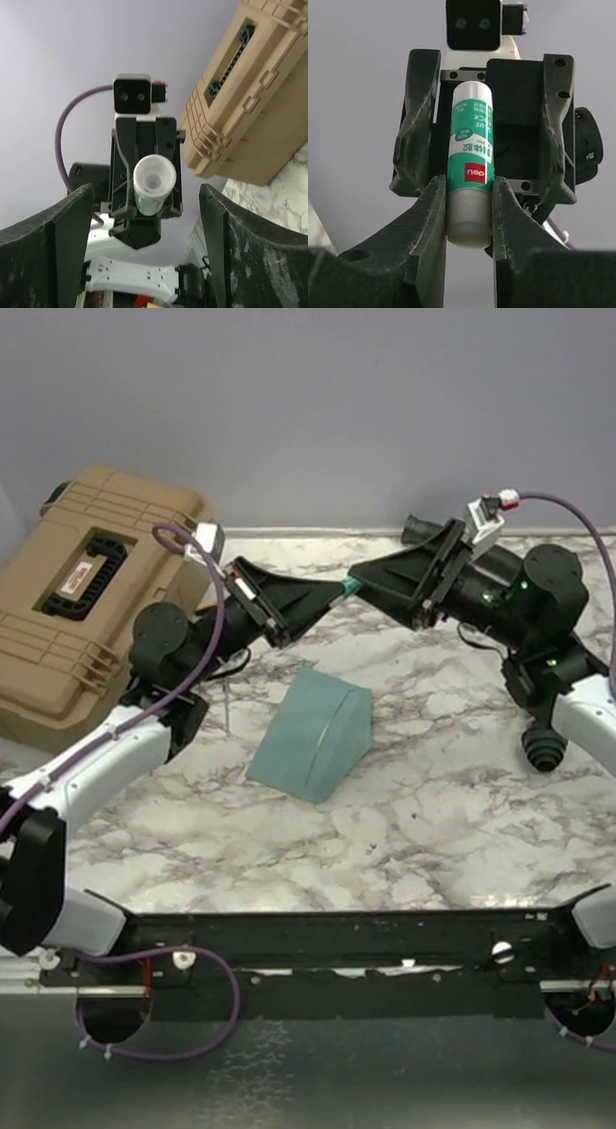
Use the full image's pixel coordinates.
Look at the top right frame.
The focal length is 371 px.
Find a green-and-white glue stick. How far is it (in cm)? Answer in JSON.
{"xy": [471, 156], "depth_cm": 14.6}
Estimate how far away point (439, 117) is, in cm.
26.1
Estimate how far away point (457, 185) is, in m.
0.138
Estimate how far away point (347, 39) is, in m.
0.703
